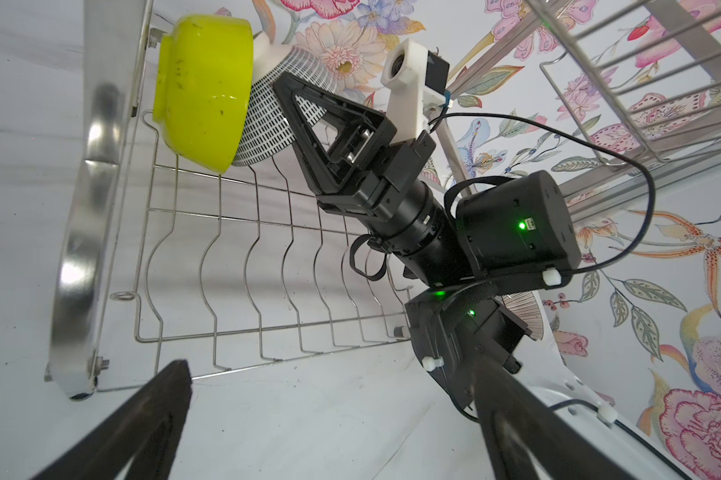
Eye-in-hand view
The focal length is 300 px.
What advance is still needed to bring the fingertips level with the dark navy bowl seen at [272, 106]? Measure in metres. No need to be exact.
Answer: 0.15
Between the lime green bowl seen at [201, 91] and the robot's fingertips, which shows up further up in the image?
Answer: The lime green bowl seen at [201, 91]
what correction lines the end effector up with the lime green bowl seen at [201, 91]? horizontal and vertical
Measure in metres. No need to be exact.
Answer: left by 0.08, then up by 0.07
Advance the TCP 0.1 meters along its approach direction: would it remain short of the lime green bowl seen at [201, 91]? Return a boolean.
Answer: True
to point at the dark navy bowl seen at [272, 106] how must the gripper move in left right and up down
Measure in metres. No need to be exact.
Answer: left by 0.04, then up by 0.06
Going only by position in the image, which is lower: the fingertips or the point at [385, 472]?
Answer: The point at [385, 472]
